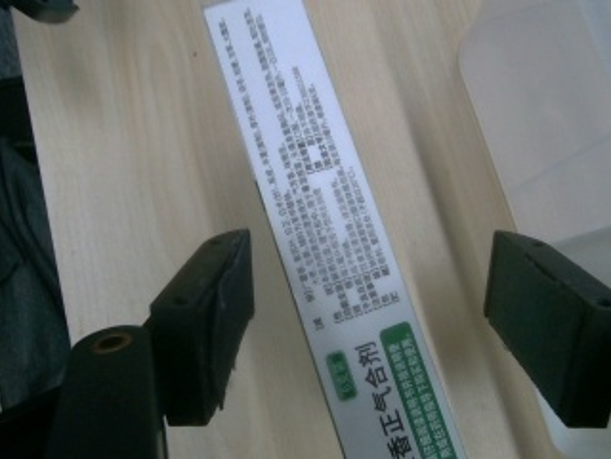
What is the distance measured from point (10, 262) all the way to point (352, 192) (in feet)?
0.889

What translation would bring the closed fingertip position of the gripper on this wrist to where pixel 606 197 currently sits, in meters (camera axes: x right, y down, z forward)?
(0.081, -0.017, 0.015)

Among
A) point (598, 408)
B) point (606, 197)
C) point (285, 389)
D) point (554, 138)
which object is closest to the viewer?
point (598, 408)

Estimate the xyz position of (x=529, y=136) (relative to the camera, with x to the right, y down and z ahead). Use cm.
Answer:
(9.4, -3.9, 16.8)

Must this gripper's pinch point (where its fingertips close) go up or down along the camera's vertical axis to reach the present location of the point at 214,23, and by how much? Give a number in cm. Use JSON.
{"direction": "up", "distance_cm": 6.2}

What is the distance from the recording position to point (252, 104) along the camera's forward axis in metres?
0.109

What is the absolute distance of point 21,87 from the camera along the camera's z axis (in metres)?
0.376

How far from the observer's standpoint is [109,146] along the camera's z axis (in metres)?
0.208

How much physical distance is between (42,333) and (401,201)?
248 mm

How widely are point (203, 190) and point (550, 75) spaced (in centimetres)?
15.5

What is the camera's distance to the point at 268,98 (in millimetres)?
109

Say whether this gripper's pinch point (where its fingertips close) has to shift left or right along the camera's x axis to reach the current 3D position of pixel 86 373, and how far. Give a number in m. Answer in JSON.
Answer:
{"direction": "left", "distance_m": 0.047}

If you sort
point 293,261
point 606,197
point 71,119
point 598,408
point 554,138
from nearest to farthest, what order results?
1. point 598,408
2. point 293,261
3. point 606,197
4. point 554,138
5. point 71,119

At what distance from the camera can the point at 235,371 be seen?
191 mm

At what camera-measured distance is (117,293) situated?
197mm

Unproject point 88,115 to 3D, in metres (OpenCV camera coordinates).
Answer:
(-0.106, -0.056, 0.210)

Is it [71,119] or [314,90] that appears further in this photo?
[71,119]

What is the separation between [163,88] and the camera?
0.693 ft

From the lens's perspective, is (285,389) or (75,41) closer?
(285,389)

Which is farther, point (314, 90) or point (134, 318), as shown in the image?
point (134, 318)

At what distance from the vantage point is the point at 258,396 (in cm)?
18.9

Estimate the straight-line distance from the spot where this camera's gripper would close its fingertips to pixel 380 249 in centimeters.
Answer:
0.9

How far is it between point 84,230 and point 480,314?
191 mm

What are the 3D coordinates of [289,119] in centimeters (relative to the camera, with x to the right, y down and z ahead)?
(-0.4, -2.8, 10.8)

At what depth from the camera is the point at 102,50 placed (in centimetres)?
21.4

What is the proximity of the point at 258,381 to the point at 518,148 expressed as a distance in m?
0.157
